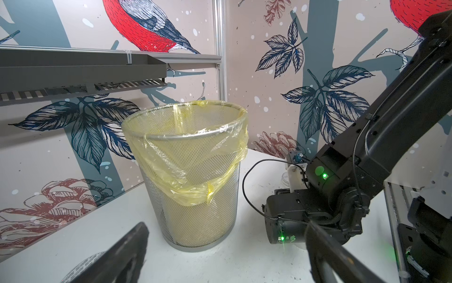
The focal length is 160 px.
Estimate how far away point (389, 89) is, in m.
0.20
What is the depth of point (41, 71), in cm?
28.5
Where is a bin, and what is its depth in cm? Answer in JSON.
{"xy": [187, 140], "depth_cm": 24.5}
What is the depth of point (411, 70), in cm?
19.0
